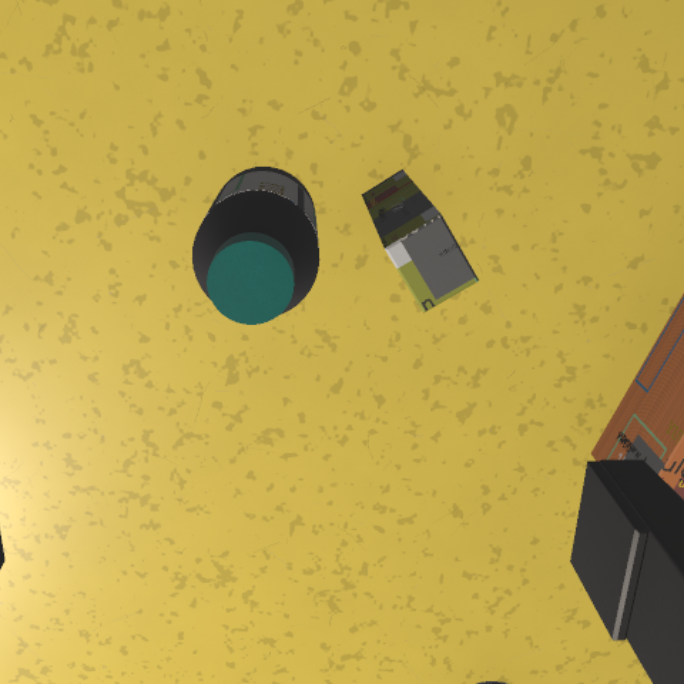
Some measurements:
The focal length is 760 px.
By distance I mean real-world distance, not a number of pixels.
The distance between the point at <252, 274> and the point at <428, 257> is 6.0 cm.
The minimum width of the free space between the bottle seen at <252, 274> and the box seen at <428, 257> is 2.3 cm.
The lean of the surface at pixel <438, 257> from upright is 90°.
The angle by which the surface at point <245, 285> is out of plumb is 90°.
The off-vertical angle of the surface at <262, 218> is 28°.
